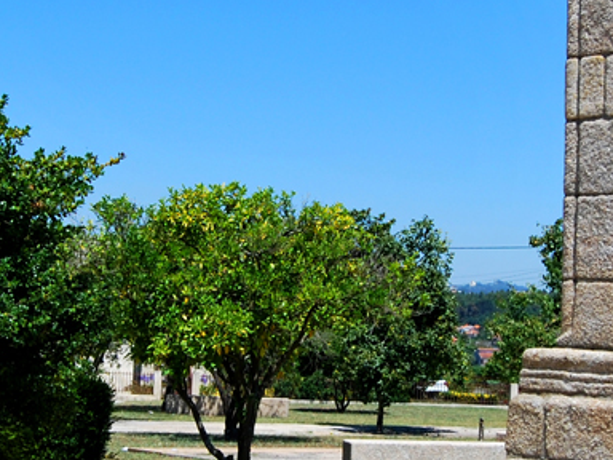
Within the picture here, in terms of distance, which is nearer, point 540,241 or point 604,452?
point 604,452

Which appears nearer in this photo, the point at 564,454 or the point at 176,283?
the point at 564,454

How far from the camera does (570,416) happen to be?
6.80 meters

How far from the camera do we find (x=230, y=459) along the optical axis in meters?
17.1

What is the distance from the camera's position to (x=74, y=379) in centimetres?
1377

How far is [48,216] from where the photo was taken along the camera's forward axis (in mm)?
11204

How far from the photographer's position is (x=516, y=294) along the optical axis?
32.1 metres

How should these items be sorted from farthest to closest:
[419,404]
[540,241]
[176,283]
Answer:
[419,404] > [540,241] > [176,283]

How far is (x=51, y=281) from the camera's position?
1093 centimetres

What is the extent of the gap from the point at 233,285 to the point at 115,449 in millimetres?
7616

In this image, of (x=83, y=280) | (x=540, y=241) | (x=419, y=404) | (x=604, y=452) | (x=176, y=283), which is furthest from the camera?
(x=419, y=404)

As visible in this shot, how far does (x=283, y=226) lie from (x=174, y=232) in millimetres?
1297

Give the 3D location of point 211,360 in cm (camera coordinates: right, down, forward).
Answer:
(-110, 152, 1623)

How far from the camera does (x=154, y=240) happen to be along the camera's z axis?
16.0 metres

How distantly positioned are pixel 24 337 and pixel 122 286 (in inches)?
200

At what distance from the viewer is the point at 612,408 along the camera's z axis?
6599 mm

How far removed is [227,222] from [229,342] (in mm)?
1483

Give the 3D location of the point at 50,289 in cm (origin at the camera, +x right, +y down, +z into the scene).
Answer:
(-198, 46, 1082)

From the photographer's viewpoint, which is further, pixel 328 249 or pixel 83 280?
pixel 328 249

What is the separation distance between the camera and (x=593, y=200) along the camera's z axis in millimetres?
6919

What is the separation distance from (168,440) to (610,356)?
63.9 ft

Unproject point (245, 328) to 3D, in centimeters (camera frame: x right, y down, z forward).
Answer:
(-67, 108, 1526)

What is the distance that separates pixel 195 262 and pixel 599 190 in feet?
30.3
